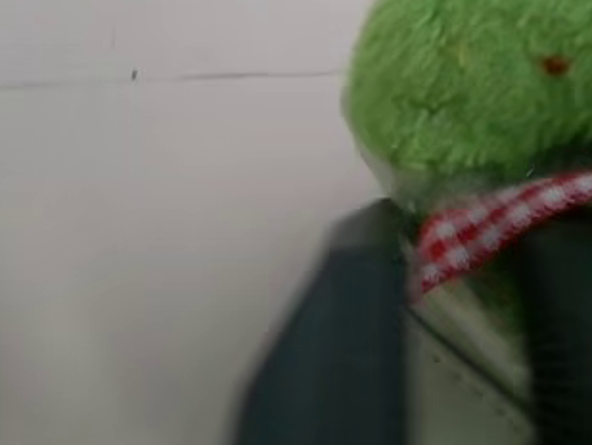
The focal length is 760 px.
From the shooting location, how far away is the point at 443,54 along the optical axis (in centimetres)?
8.9

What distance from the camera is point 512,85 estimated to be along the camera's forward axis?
87mm

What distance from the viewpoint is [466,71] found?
3.50 inches

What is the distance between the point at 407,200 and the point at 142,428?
95 mm

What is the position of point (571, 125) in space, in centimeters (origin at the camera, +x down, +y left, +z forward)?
(-1.2, -3.3, 8.7)

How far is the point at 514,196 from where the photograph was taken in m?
0.083

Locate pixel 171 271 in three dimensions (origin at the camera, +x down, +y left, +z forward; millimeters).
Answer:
(12, 31, 199)

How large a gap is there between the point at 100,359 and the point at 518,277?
0.117 meters

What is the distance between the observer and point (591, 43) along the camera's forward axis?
0.271 feet

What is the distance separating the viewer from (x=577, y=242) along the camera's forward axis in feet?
0.251

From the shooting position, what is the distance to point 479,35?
8.8 cm

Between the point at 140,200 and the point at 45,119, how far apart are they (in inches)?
1.51

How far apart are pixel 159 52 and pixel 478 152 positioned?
19.6 cm

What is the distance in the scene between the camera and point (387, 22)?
0.307 feet

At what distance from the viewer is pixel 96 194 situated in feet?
0.687

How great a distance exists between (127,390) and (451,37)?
114 mm

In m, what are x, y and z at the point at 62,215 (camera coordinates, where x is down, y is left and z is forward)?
(-0.002, 0.059, 0.201)
